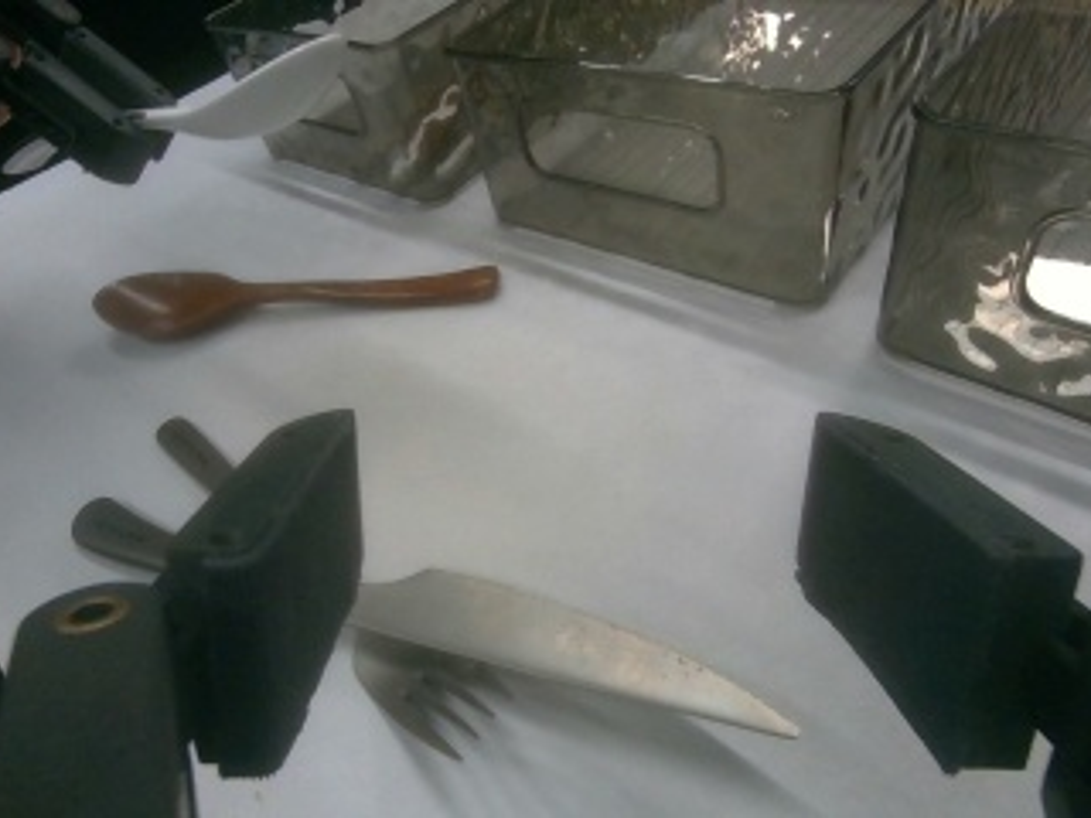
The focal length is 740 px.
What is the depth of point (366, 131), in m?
0.344
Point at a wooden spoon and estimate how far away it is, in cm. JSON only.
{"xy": [155, 305], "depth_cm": 31.4}
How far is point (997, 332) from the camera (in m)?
0.196
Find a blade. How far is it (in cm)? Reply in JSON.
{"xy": [451, 611], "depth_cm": 18.5}
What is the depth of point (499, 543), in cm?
21.5
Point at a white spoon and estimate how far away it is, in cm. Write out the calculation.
Location: (271, 97)
Edges: (240, 83), (260, 134)
Apparent size = √((260 − 240)² + (134 − 83)²) = 55 px
Real size ≈ 1.7 cm
Depth = focal length × real size ÷ apparent size = 740 × 1.7 ÷ 55 = 22.9 cm
